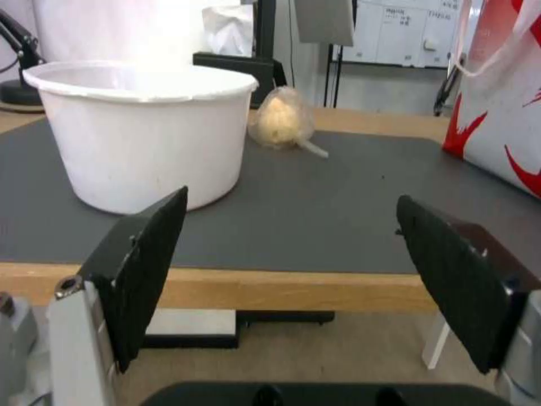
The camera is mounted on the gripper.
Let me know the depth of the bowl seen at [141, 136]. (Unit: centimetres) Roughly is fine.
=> Approx. 24cm.
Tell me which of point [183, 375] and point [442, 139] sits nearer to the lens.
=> Point [442, 139].
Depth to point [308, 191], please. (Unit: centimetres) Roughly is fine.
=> Approx. 36cm.
